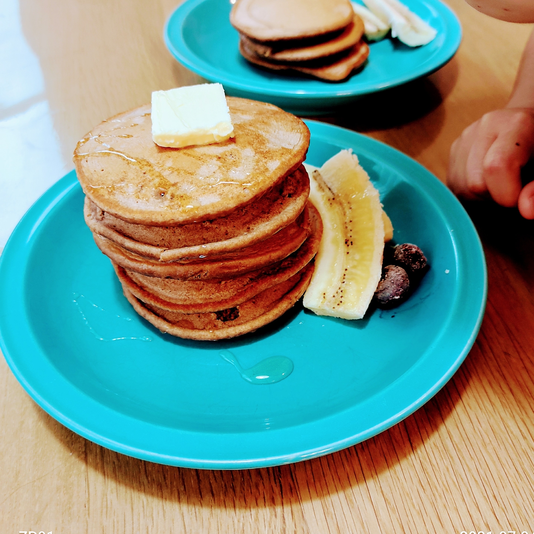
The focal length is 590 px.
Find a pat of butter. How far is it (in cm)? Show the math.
Location: (191, 116)
Edge pixels: (152, 119), (228, 112)
Span in the image = √((228 - 152)² + (119 - 112)²) = 76 px
True span ≈ 3.1 cm
Distance from the camera = focal length · true span / span in the image = 590 · 3.1 / 76 = 24.1 cm
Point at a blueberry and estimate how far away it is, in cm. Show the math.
Location: (392, 285)
Edge pixels: (383, 304), (401, 267)
Span in the image = √((401 - 383)² + (304 - 267)²) = 41 px
True span ≈ 1.9 cm
Distance from the camera = focal length · true span / span in the image = 590 · 1.9 / 41 = 27.3 cm
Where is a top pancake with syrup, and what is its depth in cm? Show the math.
Location: (187, 168)
Edge pixels: (80, 181), (307, 146)
Span in the image = √((307 - 80)² + (181 - 146)²) = 230 px
True span ≈ 9.1 cm
Distance from the camera = focal length · true span / span in the image = 590 · 9.1 / 230 = 23.3 cm
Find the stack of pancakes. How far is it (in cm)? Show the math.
Location: (204, 219)
Edge pixels: (74, 154), (311, 272)
Span in the image = √((311 - 74)² + (272 - 154)²) = 265 px
True span ≈ 10.7 cm
Distance from the camera = focal length · true span / span in the image = 590 · 10.7 / 265 = 23.8 cm
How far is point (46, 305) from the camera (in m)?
0.26
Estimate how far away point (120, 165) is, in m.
0.23
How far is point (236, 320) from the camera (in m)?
0.26
